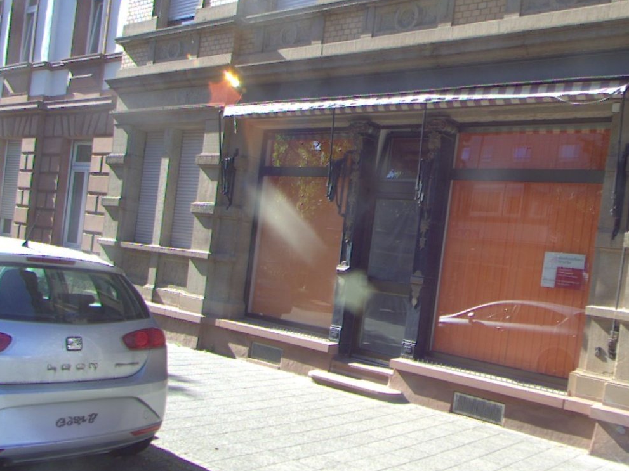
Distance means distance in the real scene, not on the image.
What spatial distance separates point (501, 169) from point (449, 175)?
26.3 inches

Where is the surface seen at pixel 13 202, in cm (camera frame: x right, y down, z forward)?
(-686, -66, 1620)

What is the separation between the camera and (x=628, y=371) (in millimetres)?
5789

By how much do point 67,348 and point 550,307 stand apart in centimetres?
528

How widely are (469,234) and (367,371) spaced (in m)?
2.21

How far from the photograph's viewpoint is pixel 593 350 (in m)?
6.21

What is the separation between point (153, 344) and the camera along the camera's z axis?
4.46 m

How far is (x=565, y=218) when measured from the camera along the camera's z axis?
7068 mm

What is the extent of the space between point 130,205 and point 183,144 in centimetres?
166

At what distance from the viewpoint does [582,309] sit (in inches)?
268

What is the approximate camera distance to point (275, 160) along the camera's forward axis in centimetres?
1072

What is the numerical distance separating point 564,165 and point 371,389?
3570 mm

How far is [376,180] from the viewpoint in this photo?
8928mm

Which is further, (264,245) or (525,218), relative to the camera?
(264,245)

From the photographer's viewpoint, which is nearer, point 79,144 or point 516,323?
point 516,323

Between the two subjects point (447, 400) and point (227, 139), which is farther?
point (227, 139)

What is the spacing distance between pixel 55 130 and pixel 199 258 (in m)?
6.05

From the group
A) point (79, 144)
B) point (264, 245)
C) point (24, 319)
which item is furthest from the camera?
point (79, 144)

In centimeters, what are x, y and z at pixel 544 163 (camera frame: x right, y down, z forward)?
(279, -86, 738)

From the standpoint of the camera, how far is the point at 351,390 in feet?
26.2

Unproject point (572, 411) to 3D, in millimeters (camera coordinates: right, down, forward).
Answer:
(2699, 1763, 6119)

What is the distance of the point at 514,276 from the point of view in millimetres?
7451

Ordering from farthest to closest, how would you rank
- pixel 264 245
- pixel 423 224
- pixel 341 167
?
pixel 264 245, pixel 341 167, pixel 423 224
